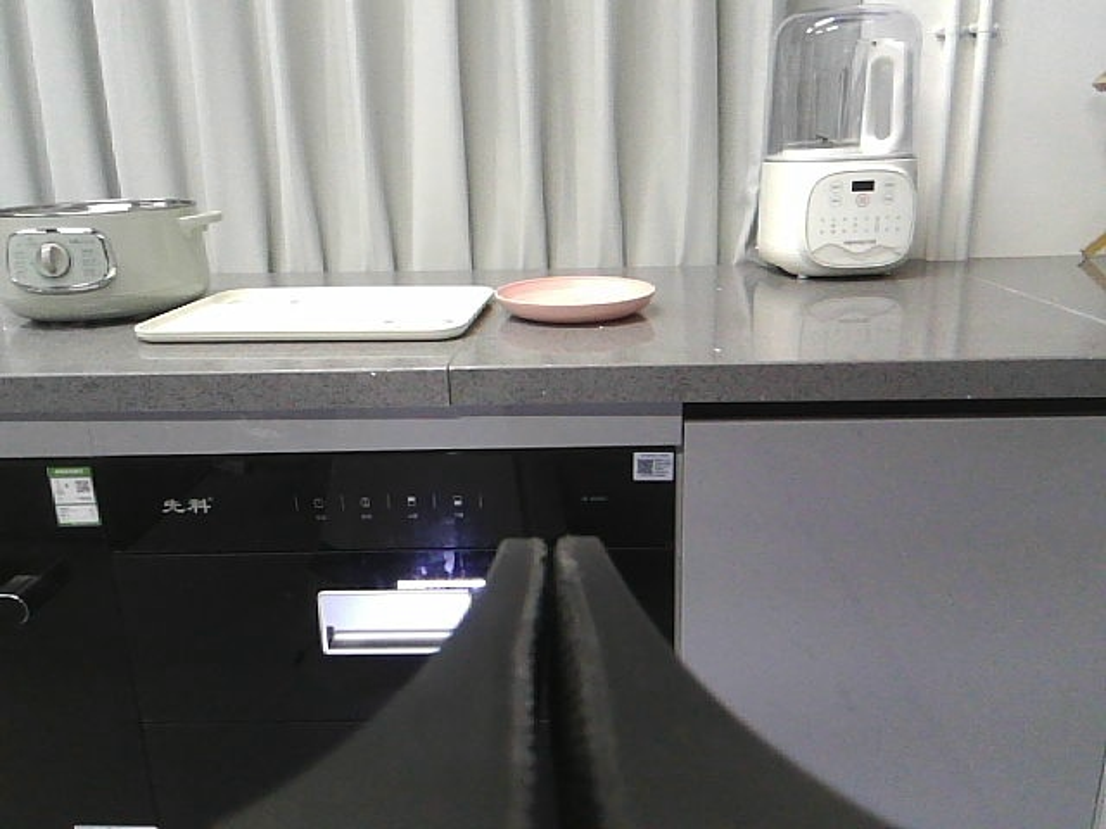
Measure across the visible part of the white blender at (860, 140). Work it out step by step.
Actual size ≈ 22.3 cm
Edge pixels: (768, 139), (911, 142)
Apparent size = sqrt((911 - 768)^2 + (142 - 139)^2) = 143 px
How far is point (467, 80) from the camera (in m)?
1.38
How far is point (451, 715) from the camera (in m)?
0.07
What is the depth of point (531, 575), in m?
0.10
